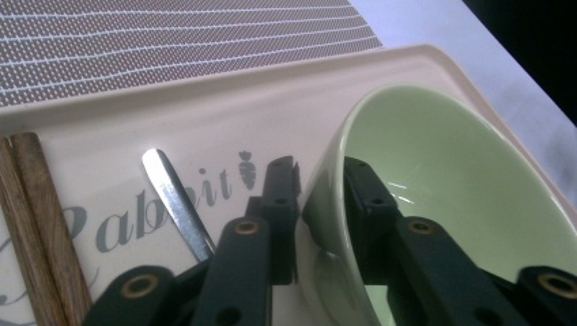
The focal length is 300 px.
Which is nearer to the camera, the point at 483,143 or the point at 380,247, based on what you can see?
the point at 380,247

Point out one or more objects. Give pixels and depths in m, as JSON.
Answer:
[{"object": "beige tray", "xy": [204, 102], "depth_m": 0.149}]

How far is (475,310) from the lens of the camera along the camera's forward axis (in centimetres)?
4.6

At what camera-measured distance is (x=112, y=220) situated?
0.108 m

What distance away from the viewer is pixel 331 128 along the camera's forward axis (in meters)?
0.183

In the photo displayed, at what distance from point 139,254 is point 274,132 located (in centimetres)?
8.7

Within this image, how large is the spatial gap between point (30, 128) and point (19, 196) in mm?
27

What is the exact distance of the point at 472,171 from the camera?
0.144 m

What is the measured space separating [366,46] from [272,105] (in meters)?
0.131

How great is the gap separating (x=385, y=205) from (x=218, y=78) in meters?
0.112

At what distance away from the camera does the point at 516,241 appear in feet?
0.436

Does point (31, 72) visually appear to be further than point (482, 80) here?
No

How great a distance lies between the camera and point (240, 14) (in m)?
0.197

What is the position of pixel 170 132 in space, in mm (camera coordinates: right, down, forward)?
(-54, -14, 134)

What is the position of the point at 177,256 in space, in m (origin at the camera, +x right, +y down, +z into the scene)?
(-0.043, 0.036, 0.113)

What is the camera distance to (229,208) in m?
0.131

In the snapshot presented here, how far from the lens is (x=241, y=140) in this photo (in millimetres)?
149
